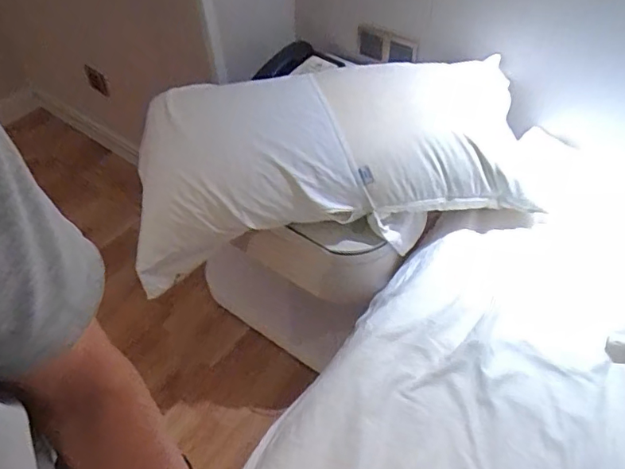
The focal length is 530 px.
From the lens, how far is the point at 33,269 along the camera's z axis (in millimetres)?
301

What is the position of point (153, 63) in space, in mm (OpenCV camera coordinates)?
(-467, -502, 1571)

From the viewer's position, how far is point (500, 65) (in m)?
1.210

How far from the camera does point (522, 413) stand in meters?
0.811

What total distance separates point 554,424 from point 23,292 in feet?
2.530

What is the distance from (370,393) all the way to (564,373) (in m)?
0.308

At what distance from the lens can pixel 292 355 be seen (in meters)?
1.511

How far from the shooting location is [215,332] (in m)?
1.624

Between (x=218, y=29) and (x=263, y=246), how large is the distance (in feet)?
1.678

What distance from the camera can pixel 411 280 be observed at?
995 mm

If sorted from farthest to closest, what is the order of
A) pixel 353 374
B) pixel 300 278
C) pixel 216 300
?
1. pixel 216 300
2. pixel 300 278
3. pixel 353 374

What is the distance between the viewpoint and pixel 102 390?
0.367m

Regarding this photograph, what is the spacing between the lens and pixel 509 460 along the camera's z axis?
771mm

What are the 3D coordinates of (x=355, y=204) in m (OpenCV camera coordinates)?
(0.079, -0.054, 0.974)

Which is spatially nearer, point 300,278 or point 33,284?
point 33,284

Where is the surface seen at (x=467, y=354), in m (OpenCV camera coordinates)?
(0.248, 0.192, 0.856)

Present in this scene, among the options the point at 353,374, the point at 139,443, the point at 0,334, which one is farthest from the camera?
the point at 353,374

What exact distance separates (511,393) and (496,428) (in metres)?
0.064

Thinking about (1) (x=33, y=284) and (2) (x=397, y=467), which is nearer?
(1) (x=33, y=284)

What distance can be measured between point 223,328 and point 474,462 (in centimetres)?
98.5

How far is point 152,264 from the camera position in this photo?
1.038m

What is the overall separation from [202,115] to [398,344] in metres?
0.589

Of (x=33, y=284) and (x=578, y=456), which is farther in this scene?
(x=578, y=456)
